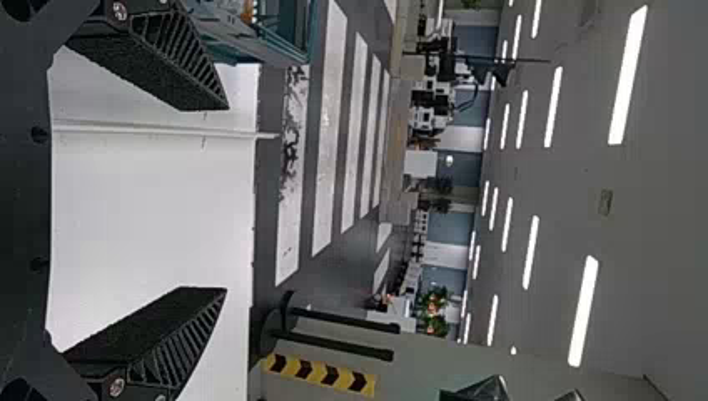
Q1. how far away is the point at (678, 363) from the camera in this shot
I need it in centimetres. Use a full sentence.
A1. The distance from the camera to the point at (678, 363) is 231.7 centimetres.

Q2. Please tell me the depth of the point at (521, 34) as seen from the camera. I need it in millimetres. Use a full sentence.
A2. From the viewpoint of this photo, the point at (521, 34) is 8933 millimetres away.

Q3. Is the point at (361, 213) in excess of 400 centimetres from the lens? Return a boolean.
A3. true

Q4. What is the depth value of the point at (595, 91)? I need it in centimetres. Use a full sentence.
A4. The point at (595, 91) appears at a camera distance of 415.3 centimetres.

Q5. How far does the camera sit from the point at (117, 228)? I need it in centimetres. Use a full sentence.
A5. The point at (117, 228) sits 37.4 centimetres from the camera.

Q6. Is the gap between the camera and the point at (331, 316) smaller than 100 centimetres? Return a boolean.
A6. false

